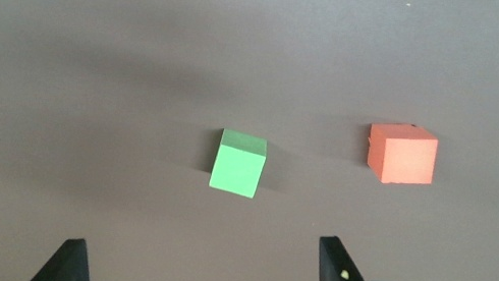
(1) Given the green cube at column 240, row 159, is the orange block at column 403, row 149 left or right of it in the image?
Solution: right
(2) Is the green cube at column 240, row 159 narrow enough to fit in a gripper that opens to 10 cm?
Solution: yep
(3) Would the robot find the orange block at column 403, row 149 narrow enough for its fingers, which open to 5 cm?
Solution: nope
